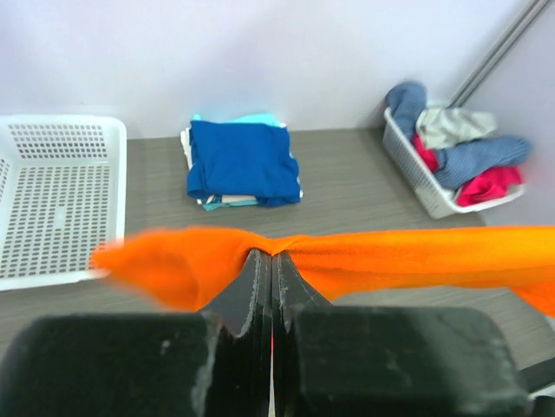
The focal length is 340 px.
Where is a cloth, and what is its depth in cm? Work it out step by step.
Pixel: (405, 99)
Endpoints: (392, 116), (426, 103)
Span in pixels = sqrt((426 - 392)^2 + (116 - 103)^2) = 36 px
Real span ≈ 9.6 cm
Depth = focal length * real span / span in pixels = 340 * 9.6 / 36 = 90.7 cm
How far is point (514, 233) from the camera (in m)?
0.176
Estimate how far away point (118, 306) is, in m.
0.602
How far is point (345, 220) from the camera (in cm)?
81.3
